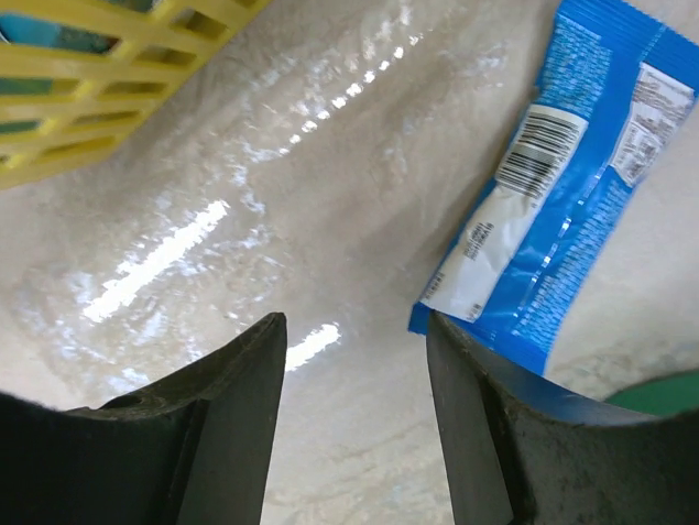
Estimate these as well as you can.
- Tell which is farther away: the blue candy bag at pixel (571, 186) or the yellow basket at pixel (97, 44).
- That would be the blue candy bag.
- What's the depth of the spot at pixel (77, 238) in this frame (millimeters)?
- About 198 mm from the camera.
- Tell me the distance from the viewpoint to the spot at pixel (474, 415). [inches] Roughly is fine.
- Depth: 3 in.
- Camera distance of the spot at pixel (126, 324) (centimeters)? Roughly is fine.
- 21 cm or so.
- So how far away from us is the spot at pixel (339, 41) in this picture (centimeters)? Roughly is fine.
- I'd estimate 17 cm.
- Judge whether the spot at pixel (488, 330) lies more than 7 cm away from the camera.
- yes
